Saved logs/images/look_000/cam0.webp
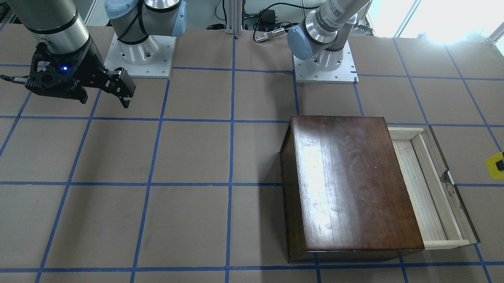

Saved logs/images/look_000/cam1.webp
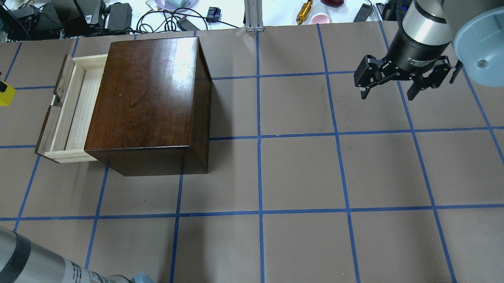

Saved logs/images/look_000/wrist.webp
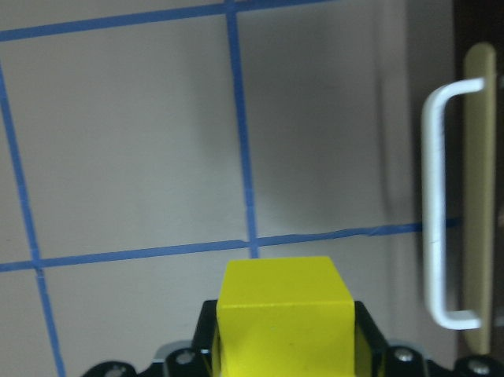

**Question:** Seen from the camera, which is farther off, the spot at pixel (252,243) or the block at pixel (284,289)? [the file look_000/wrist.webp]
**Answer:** The spot at pixel (252,243).

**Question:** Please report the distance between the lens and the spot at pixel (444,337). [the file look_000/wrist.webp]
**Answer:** About 42.4 centimetres.

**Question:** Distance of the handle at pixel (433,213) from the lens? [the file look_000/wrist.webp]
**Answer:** About 29.9 centimetres.

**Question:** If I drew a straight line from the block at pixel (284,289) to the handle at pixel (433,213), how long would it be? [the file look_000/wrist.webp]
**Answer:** About 20.6 centimetres.

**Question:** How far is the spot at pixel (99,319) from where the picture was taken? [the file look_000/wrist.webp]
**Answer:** About 42.0 centimetres.

